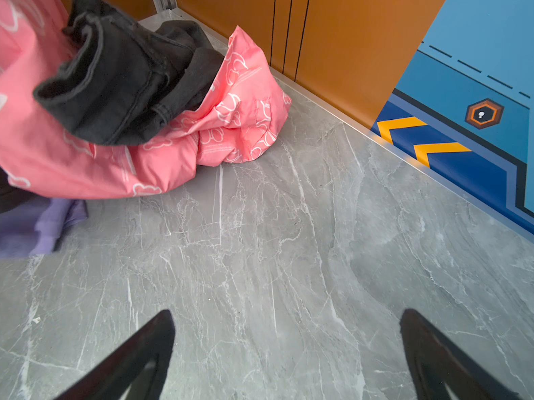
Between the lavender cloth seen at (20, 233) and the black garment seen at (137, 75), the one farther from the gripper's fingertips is the lavender cloth.
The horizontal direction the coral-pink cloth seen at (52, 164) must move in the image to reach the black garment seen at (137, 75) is right.
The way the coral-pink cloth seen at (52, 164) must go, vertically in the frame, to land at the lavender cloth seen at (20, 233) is down.
